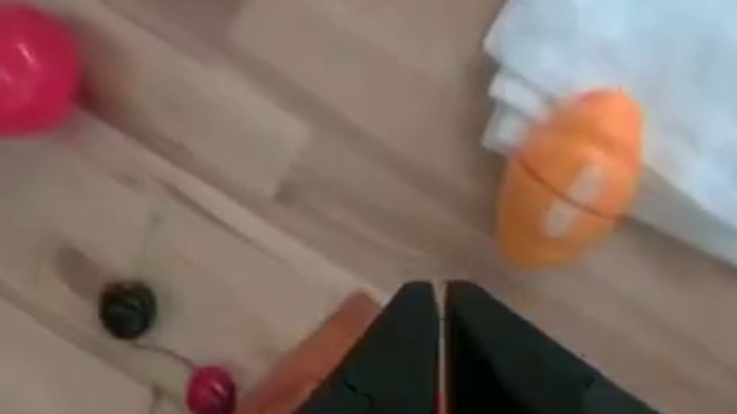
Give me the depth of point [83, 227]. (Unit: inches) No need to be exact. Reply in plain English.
Point [83, 227] sits 13 inches from the camera.

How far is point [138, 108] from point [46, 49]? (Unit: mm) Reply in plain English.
The vector from point [138, 108] to point [46, 49] has a length of 44 millimetres.

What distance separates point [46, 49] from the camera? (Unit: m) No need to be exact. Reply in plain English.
The depth of point [46, 49] is 0.29 metres.

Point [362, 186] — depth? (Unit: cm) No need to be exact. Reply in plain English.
From the lens, point [362, 186] is about 31 centimetres away.

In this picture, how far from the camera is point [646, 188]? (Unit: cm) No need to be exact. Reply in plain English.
Point [646, 188] is at a depth of 28 centimetres.

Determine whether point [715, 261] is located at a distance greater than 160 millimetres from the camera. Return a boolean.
True

